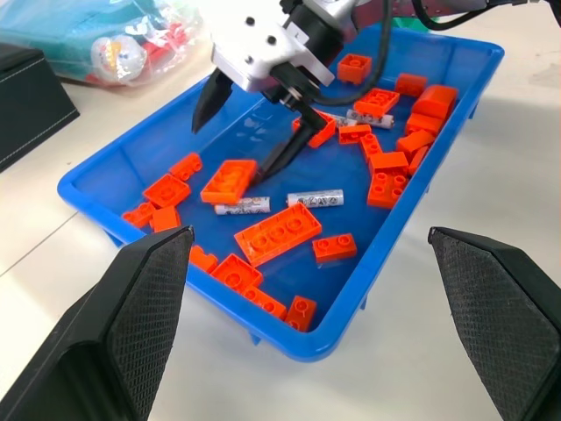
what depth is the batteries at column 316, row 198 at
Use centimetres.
27.8
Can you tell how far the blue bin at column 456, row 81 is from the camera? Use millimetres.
359
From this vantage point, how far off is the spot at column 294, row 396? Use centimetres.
19.7
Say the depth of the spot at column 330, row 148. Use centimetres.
33.1
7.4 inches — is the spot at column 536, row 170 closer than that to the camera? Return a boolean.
false
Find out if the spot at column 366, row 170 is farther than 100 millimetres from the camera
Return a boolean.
true
